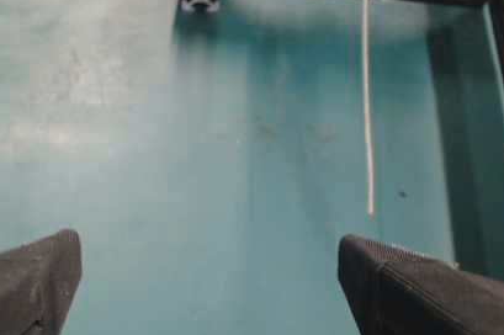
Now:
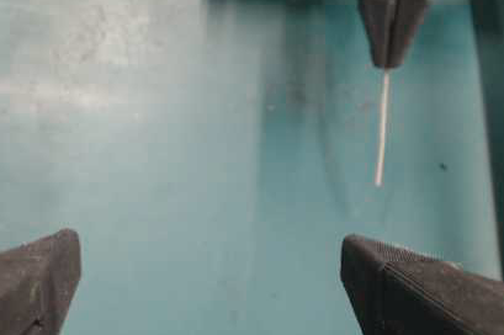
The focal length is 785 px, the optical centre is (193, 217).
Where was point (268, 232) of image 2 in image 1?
[238, 260]
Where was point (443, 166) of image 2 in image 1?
[402, 194]
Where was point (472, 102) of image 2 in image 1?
[430, 132]
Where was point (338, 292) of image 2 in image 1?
[306, 315]
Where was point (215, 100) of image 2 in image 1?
[185, 136]
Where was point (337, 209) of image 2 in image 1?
[303, 237]
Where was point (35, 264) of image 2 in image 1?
on the gripper
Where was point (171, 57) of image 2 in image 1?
[143, 96]
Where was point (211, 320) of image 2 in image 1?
out of view
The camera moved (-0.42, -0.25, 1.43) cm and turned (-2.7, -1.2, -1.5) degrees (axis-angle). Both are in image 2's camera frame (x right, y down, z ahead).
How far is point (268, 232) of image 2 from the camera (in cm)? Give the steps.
Same point in image 1: (238, 260)
Lens distortion: small
Without the rotation = (238, 260) rotated by (2.7, 1.2, 1.5) degrees = (254, 224)
Disparity in x = 254 − 268 = -14 px
Pixels from centre = 254 − 193 = 61 px
Depth = (focal length × move right − pixels from centre × move ahead) / disparity = (785 × (-0.42) − 61 × 1.43) / (-14) = (-329.7 − 87.23) / (-14) = -416.93 / (-14) = 29.8 cm
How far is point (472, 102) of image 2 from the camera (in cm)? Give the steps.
Same point in image 1: (430, 132)
Lens distortion: small
Without the rotation = (430, 132) rotated by (2.7, 1.2, 1.5) degrees = (452, 100)
Disparity in x = 452 − 472 = -20 px
Pixels from centre = 452 − 193 = 259 px
Depth = (focal length × move right − pixels from centre × move ahead) / disparity = (785 × (-0.42) − 259 × 1.43) / (-20) = (-329.7 − 370.37) / (-20) = -700.07 / (-20) = 35.0 cm
